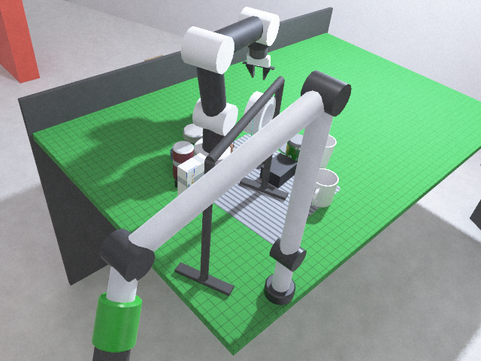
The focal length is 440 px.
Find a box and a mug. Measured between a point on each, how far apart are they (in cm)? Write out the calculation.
Box: pixel (280, 170), depth ≈ 145.1 cm
Mug: pixel (324, 192), depth ≈ 136.4 cm
Difference in the image plane ≈ 14.4 cm
Depth difference = 145.1 - 136.4 = 8.7 cm
Total distance = √(difference in the image plane² + depth difference²) = √(14.4² + 8.7²) = 16.8 cm
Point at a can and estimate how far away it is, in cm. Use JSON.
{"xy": [192, 133], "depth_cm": 159.3}
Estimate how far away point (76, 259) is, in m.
2.073
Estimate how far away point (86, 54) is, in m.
3.974
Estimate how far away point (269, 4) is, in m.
3.828
